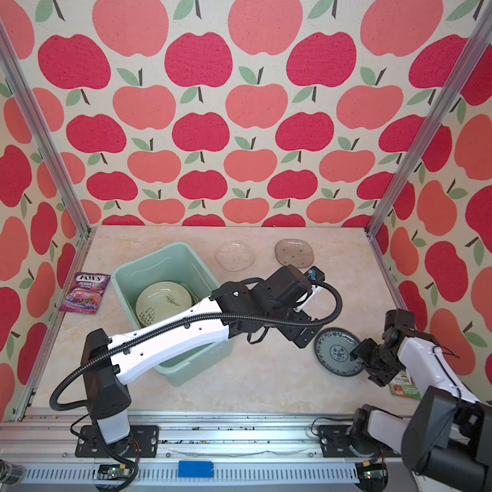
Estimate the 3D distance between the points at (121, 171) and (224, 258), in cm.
48.7
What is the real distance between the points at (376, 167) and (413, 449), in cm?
90.5
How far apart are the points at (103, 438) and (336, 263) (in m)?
0.928
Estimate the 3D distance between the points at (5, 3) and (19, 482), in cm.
113.6
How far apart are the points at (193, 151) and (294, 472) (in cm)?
96.3
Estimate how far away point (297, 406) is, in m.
0.812
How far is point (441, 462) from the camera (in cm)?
41.4
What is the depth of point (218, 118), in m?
0.943
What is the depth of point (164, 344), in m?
0.446
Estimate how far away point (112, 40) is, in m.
0.785
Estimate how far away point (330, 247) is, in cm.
117.3
